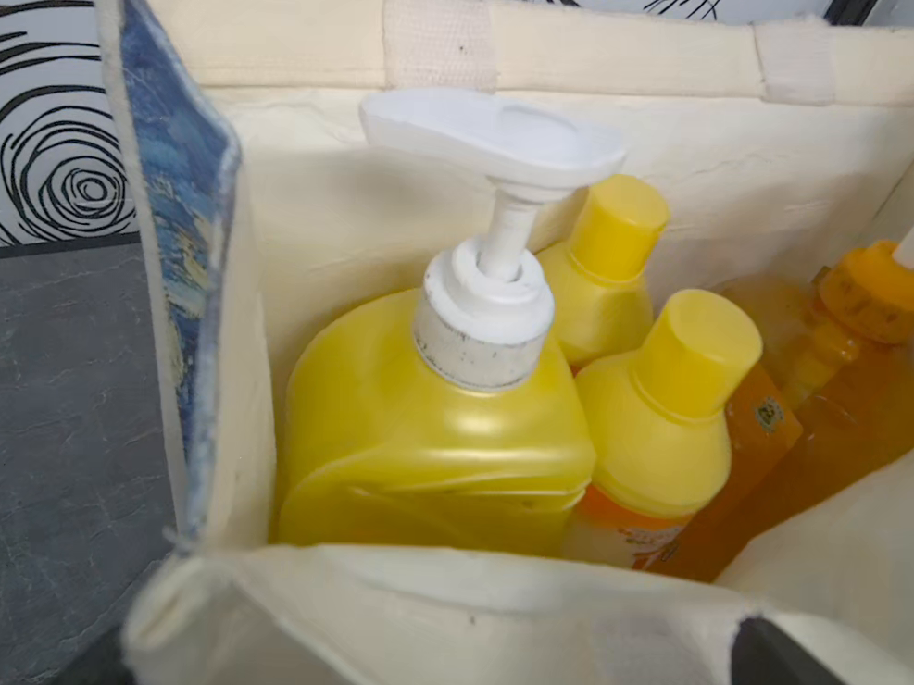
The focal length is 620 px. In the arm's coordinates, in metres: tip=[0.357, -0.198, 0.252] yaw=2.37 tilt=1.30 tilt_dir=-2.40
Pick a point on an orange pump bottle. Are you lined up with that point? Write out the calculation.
Orange pump bottle: at (845, 404)
Going straight down, the gripper lands: below the image
Offset right in the image ≈ 0.181 m
Offset up in the image ≈ 0.121 m
Image right, in the arm's axes = (cos(yaw), sin(yaw)) = (cos(2.37), sin(2.37)) = (-0.717, 0.697)
Image up, in the arm's axes = (-sin(yaw), cos(yaw)) = (-0.697, -0.717)
Move = offset right * image right + offset up * image up = 0.181 * (-0.717, 0.697) + 0.121 * (-0.697, -0.717) = (-0.214, 0.039) m
New position = tip + move = (0.357, -0.198) + (-0.214, 0.039) = (0.143, -0.159) m
Distance to move = sqrt((-0.214)^2 + 0.039^2) = 0.218 m
Lined up (within 0.02 m)? 0.218 >= 0.02, so no
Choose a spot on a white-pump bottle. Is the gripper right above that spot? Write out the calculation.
White-pump bottle: at (421, 422)
Going straight down, the gripper lands: below the image
Offset right in the image ≈ 0.002 m
Offset up in the image ≈ 0.062 m
Image right, in the arm's axes = (cos(yaw), sin(yaw)) = (cos(2.37), sin(2.37)) = (-0.717, 0.697)
Image up, in the arm's axes = (-sin(yaw), cos(yaw)) = (-0.697, -0.717)
Move = offset right * image right + offset up * image up = 0.002 * (-0.717, 0.697) + 0.062 * (-0.697, -0.717) = (-0.045, -0.043) m
New position = tip + move = (0.357, -0.198) + (-0.045, -0.043) = (0.312, -0.241) m
Distance to move = sqrt((-0.045)^2 + (-0.043)^2) = 0.062 m
Lined up (within 0.02 m)? 0.062 >= 0.02, so no
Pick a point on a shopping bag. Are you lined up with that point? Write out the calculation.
Shopping bag: at (613, 47)
Going straight down, the gripper lands: below the image
Offset right in the image ≈ 0.063 m
Offset up in the image ≈ 0.191 m
Image right, in the arm's axes = (cos(yaw), sin(yaw)) = (cos(2.37), sin(2.37)) = (-0.717, 0.697)
Image up, in the arm's axes = (-sin(yaw), cos(yaw)) = (-0.697, -0.717)
Move = offset right * image right + offset up * image up = 0.063 * (-0.717, 0.697) + 0.191 * (-0.697, -0.717) = (-0.178, -0.093) m
New position = tip + move = (0.357, -0.198) + (-0.178, -0.093) = (0.179, -0.291) m
Distance to move = sqrt((-0.178)^2 + (-0.093)^2) = 0.201 m
Lined up (within 0.02 m)? 0.201 >= 0.02, so no
